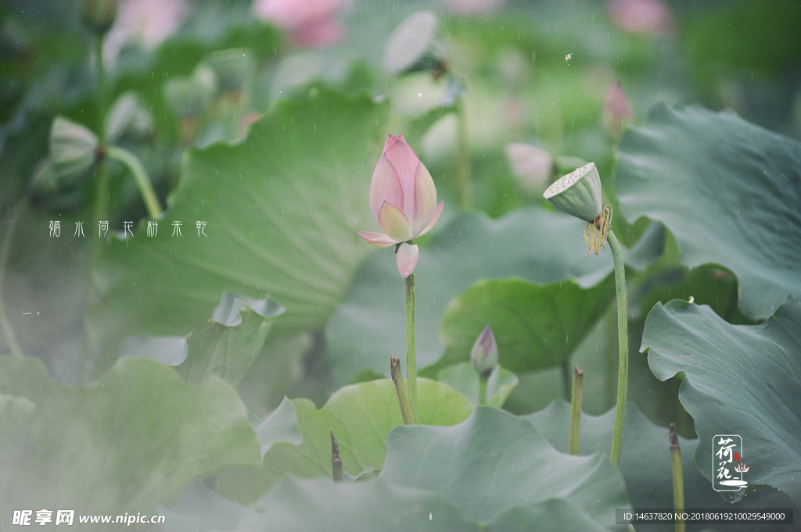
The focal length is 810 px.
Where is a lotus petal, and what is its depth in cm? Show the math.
Position in the image: (423, 199)
Endpoints: (419, 233), (425, 165)
Apparent size = sqrt((425 - 419)^2 + (233 - 165)^2) = 68 px
Real size ≈ 6.1 cm
Distance = focal length * real size / apparent size = 810 * 6.1 / 68 = 72.7 cm
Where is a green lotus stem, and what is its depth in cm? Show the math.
Position in the image: (621, 345)
Endpoints: (609, 229), (619, 462)
Apparent size = sqrt((619 - 609)^2 + (462 - 229)^2) = 233 px
Real size ≈ 20.6 cm
Distance = focal length * real size / apparent size = 810 * 20.6 / 233 = 71.6 cm
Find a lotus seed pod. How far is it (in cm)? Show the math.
Position in the image: (71, 148)
Endpoints: (66, 119), (75, 176)
Apparent size = sqrt((75 - 66)^2 + (176 - 119)^2) = 58 px
Real size ≈ 7.9 cm
Distance = focal length * real size / apparent size = 810 * 7.9 / 58 = 110.3 cm
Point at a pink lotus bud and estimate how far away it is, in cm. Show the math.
Position in the image: (402, 202)
Endpoints: (400, 135), (404, 277)
Apparent size = sqrt((404 - 400)^2 + (277 - 135)^2) = 142 px
Real size ≈ 12.5 cm
Distance = focal length * real size / apparent size = 810 * 12.5 / 142 = 71.3 cm
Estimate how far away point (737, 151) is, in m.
0.996
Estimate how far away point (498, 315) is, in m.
0.962
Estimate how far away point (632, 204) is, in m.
0.926
